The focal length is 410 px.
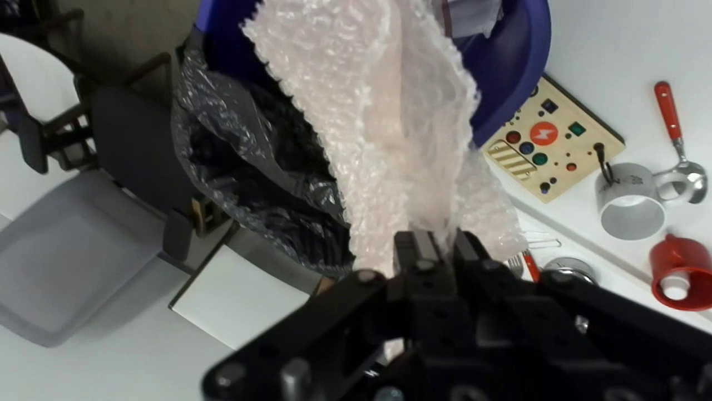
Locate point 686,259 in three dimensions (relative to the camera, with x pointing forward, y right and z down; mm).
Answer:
(616, 499, 88)

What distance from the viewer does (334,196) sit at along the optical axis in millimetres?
413

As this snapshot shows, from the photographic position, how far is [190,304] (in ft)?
4.777

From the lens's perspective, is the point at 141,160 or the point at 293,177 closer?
the point at 293,177

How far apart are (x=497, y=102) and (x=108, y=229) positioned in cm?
157.2

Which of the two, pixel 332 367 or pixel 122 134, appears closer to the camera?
pixel 332 367

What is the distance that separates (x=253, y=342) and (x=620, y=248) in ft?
2.621

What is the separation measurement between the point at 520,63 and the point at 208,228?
1.471 meters

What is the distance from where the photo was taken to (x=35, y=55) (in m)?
1.534

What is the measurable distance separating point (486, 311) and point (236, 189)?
40.7 cm

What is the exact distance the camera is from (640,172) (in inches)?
24.32

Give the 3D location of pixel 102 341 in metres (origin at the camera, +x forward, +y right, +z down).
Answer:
(1.496, -0.925, 0.513)

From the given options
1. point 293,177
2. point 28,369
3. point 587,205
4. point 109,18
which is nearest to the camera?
point 293,177

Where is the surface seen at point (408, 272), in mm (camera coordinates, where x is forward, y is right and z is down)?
(127, 16, 22)

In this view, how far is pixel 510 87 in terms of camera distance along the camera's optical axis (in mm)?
302

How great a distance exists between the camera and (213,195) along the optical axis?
0.482 m

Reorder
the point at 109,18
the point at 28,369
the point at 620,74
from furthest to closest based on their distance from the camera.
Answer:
the point at 109,18
the point at 28,369
the point at 620,74

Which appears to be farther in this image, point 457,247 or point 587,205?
point 587,205

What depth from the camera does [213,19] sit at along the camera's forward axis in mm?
384

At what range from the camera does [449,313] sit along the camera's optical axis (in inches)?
3.87

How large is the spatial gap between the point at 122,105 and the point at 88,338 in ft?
2.797

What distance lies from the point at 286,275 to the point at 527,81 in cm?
145.9

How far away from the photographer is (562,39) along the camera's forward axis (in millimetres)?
595
